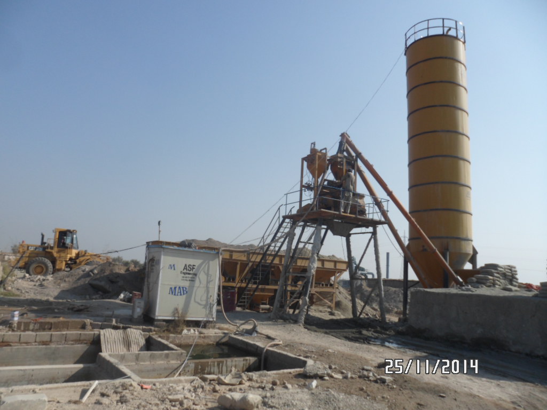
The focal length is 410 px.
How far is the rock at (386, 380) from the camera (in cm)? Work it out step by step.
Endpoints: (376, 378), (392, 381)
True span ~ 25.5 cm
Apparent span = sqrt((392 - 376)**2 + (381 - 378)**2) = 16 px
Depth = focal length * true span / apparent span = 410 * 25.5 / 16 = 653.4 cm
